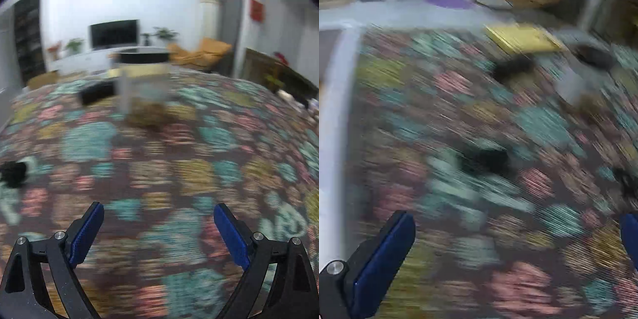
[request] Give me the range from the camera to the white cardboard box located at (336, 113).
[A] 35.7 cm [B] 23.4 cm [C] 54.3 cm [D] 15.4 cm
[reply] [B]
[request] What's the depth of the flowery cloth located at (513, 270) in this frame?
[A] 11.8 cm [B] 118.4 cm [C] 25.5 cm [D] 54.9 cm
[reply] [C]
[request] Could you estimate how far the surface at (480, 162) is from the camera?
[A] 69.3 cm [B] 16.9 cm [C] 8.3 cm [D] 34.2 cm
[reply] [D]
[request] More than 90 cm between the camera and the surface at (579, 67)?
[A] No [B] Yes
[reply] [A]
